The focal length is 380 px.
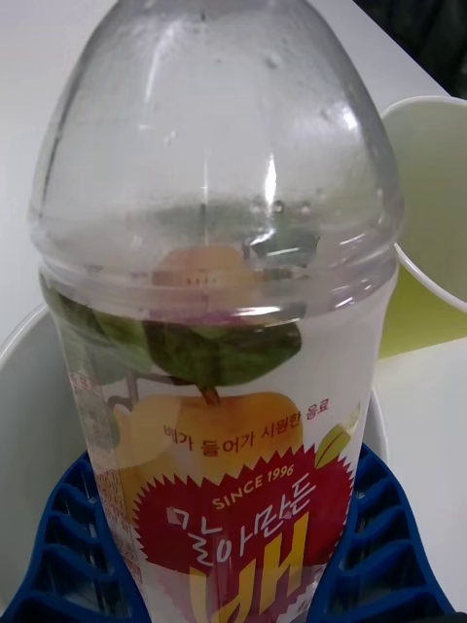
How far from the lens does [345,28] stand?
74.1 cm

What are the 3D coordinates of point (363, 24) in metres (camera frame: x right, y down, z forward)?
(0.263, -0.578, 0.758)

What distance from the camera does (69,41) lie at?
56.4 centimetres

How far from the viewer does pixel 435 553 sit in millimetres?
413

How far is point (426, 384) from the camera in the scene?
1.592 ft

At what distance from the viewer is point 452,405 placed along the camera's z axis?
482 millimetres

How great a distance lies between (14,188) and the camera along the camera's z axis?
0.442 m

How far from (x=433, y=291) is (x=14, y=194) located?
447 millimetres

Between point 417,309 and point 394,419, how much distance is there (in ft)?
0.707

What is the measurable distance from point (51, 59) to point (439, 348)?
2.209ft

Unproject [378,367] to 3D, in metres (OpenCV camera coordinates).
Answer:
(0.184, 0.068, 0.479)

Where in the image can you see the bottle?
[219,321]

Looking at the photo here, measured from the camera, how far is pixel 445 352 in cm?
50.6

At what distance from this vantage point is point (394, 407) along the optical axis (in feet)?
1.524
